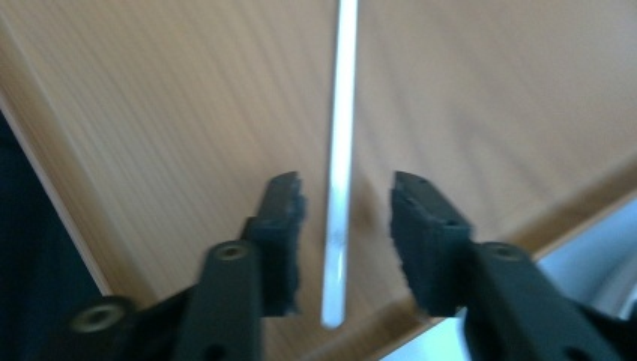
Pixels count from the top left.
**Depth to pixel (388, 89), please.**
The distance between the lens and pixel (388, 89) is 12.7 centimeters.

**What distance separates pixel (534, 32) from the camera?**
The image puts pixel (534, 32) at a depth of 13.1 centimeters.

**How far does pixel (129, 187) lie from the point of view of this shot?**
Pixel (129, 187) has a depth from the camera of 12.1 centimeters.

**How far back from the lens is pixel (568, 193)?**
The distance from the camera to pixel (568, 193) is 12.8 centimeters.

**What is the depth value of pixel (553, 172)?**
The z-distance from the camera to pixel (553, 172) is 12.8 centimeters.

